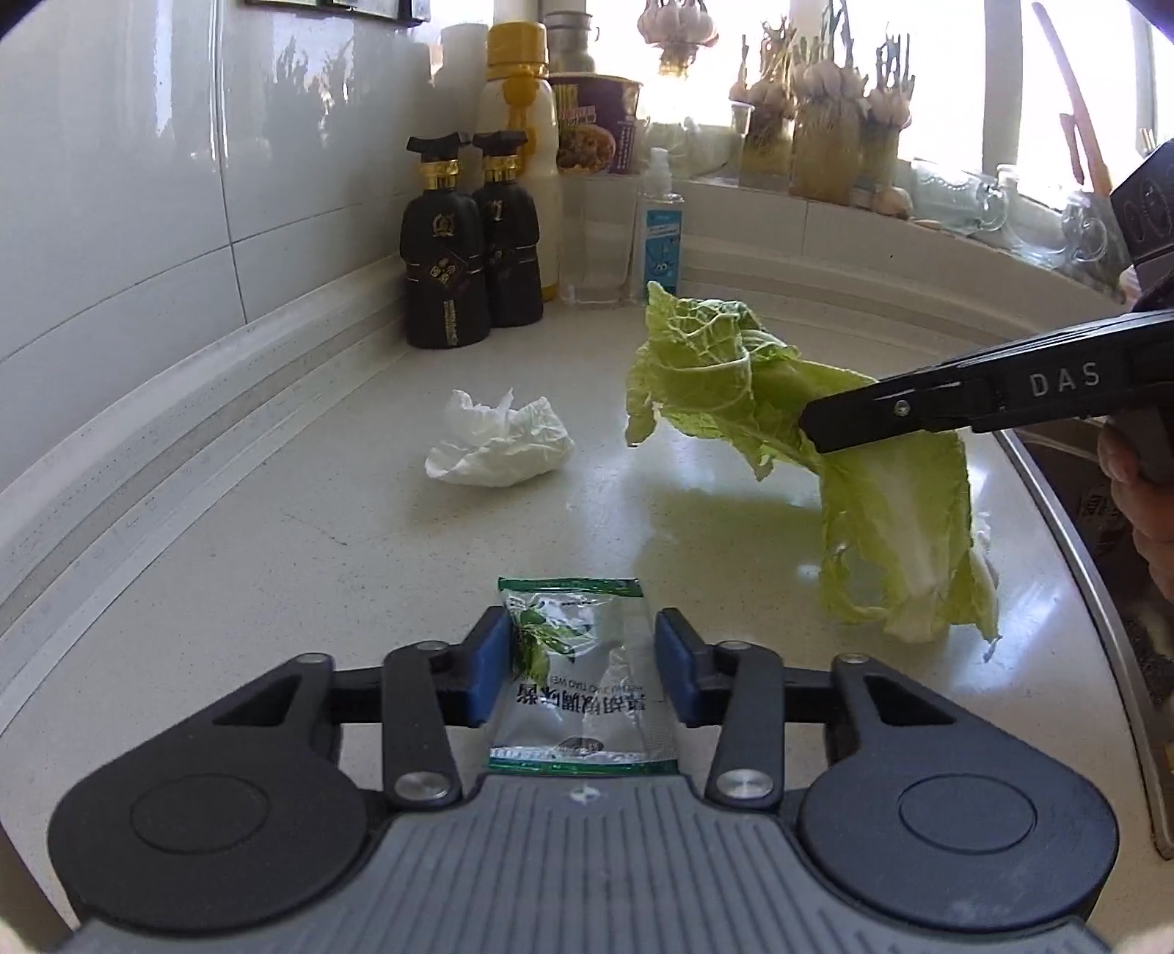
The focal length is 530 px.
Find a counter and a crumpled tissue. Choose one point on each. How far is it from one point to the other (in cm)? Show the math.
Counter: at (293, 529), depth ≈ 19.1 cm
Crumpled tissue: at (499, 439), depth ≈ 20.4 cm
Offset in the image plane ≈ 9.4 cm
Depth offset = 20.4 - 19.1 = 1.3 cm
Distance = sqrt(offset in the image plane^2 + depth offset^2) = sqrt(9.4^2 + 1.3^2) = 9.5 cm
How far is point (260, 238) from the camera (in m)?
0.224
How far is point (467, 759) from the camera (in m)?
0.113
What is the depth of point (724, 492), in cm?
21.9
